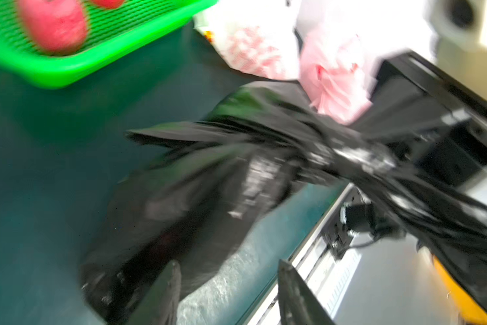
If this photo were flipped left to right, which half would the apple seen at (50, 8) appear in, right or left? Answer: Right.
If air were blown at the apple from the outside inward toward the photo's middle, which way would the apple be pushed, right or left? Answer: Right.
